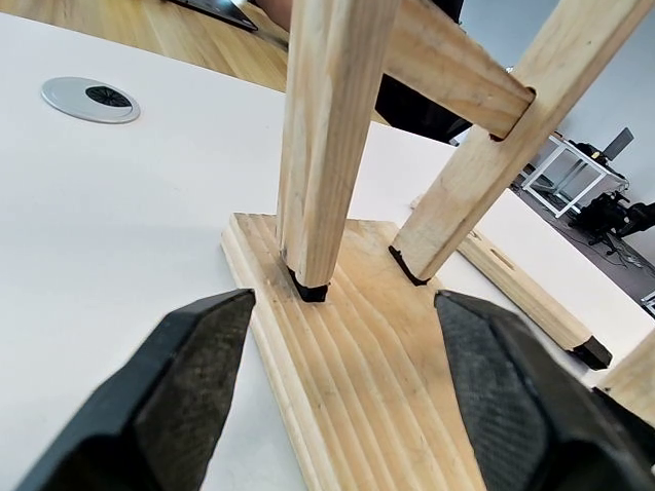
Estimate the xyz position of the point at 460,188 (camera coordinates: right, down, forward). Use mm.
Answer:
(83, -35, 194)

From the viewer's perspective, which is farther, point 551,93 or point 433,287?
point 433,287

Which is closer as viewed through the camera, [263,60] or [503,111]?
[503,111]

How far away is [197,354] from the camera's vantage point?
6.4 cm

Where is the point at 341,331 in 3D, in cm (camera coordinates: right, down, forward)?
(0.7, 4.3, 15.3)

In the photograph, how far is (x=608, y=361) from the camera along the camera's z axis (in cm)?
28.1

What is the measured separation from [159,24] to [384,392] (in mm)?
535

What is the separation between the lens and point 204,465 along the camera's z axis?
66 millimetres

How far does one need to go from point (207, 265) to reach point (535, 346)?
0.164 meters

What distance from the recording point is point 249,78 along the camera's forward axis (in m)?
0.446

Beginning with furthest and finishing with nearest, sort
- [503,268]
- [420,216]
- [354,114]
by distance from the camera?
[503,268] → [420,216] → [354,114]

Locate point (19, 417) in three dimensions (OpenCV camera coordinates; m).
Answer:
(-0.104, 0.058, 0.102)

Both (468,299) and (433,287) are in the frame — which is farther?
(433,287)

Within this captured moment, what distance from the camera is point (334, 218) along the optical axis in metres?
0.129

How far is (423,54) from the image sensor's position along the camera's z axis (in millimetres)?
121

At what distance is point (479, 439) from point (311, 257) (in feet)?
0.298

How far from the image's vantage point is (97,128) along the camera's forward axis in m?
0.225

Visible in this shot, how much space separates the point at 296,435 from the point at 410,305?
4.07 inches

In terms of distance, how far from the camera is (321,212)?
0.125 m

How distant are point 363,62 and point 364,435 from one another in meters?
0.132

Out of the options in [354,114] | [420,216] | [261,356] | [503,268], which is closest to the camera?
[354,114]

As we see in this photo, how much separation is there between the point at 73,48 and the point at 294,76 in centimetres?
29.0

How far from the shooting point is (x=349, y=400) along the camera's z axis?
0.127 meters
